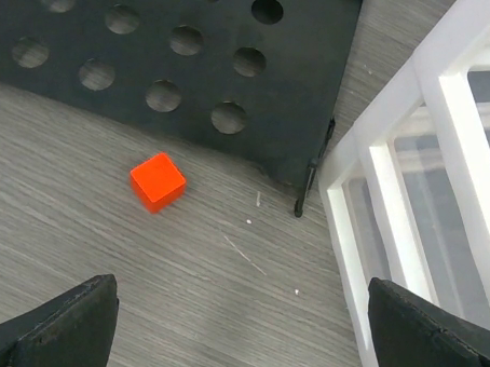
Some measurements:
In the image, should the orange block at [159, 181] move up or down to reach the black perforated plate at [203, 57]? Up
Based on the photo, is the orange block at [159, 181] narrow enough to grip with fingers that open to 5 cm? Yes
Which direction must the orange block at [159, 181] be moved, horizontally, to be centred in the photograph? Right
